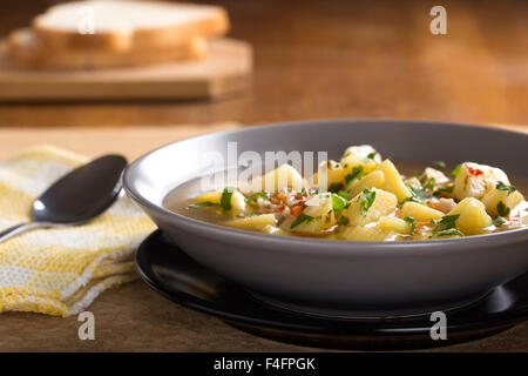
The diced potato at pixel (476, 180) has a depth from the camera of 63.1 cm.
The point at (466, 131) has a depth from the camera of 71.0 cm.
The point at (66, 289) has a depth from the camera of 62.4 cm.
The point at (168, 269) has a depth from the camera of 61.8 cm.
The point at (85, 182) has a depth from the camera of 75.7 cm.
The real-world distance between the diced potato at pixel (476, 180) and the point at (66, 289) is approximately 20.7 cm.
